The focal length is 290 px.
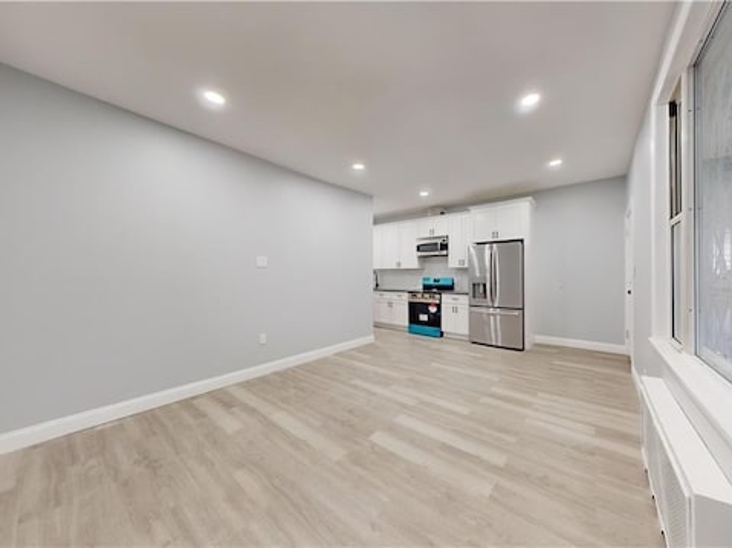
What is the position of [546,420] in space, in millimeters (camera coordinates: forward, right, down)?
(2109, 1444, 1149)

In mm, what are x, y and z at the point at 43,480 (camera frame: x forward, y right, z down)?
(1971, -1801, 1186)

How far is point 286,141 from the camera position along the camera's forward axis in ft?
10.3

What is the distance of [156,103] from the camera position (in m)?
2.62

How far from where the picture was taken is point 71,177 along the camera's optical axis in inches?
99.8

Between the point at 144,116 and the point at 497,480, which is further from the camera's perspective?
the point at 144,116

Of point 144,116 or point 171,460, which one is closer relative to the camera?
point 171,460

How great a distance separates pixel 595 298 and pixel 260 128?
4851 millimetres

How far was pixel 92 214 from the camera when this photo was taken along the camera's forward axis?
262 cm

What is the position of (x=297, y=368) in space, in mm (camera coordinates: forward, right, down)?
(3765, -766, 1166)

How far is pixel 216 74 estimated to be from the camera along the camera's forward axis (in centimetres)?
219

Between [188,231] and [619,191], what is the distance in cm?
542

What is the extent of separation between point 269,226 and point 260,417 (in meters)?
2.13

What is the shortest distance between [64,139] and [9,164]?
0.35m

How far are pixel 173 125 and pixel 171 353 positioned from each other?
6.92ft

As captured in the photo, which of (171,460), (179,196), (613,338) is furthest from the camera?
(613,338)

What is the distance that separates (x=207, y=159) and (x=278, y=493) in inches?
119

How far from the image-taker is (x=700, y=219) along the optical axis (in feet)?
4.00

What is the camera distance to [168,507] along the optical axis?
1.65 m

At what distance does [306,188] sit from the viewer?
4.13 metres

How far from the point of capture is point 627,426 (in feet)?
6.31

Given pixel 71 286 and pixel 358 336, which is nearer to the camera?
pixel 71 286

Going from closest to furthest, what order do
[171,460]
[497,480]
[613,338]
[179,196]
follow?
[497,480] → [171,460] → [179,196] → [613,338]
